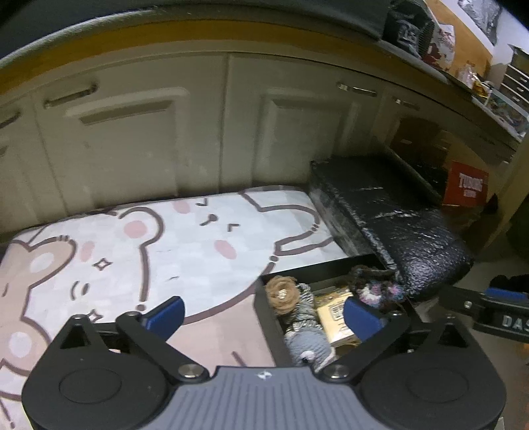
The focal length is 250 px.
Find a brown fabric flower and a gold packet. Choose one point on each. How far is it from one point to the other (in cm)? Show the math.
Brown fabric flower: at (281, 290), depth ≈ 30.1 cm
Gold packet: at (329, 305), depth ≈ 31.3 cm
Difference across the image ≈ 7.0 cm
Depth difference = 31.3 - 30.1 = 1.2 cm
Distance = √(difference across the image² + depth difference²) = √(7.0² + 1.2²) = 7.1 cm
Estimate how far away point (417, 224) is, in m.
0.404
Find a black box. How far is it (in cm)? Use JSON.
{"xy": [320, 277], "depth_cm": 35.6}
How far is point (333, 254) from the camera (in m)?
0.439
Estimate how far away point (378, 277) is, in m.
0.310
